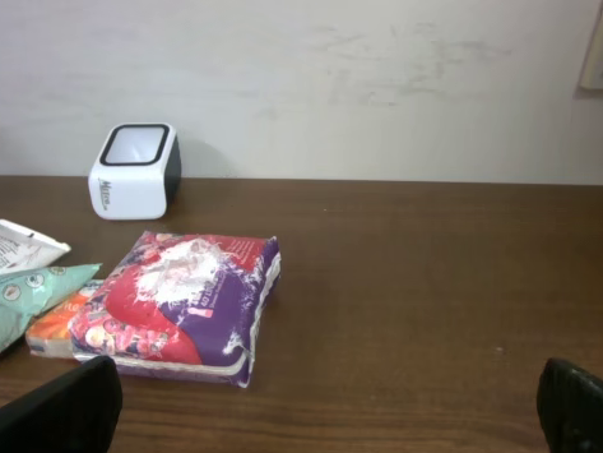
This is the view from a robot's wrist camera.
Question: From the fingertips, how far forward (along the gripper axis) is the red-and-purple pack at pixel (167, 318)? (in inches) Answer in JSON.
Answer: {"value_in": 6.0}

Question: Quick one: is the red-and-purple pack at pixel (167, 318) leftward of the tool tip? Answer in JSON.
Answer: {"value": true}

